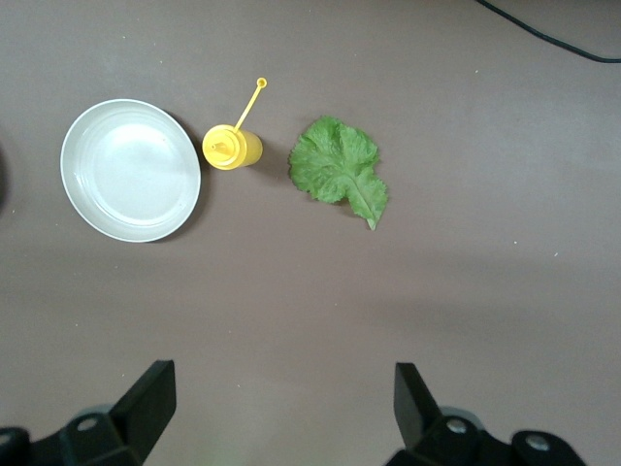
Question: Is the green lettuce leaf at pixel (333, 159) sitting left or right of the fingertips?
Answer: Hmm, right.

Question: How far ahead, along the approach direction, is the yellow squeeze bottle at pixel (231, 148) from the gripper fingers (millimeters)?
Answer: 240 millimeters.

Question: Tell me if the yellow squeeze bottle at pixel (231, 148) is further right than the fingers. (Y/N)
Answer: N

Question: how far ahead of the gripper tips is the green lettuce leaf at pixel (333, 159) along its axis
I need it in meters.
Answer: About 0.373 meters.

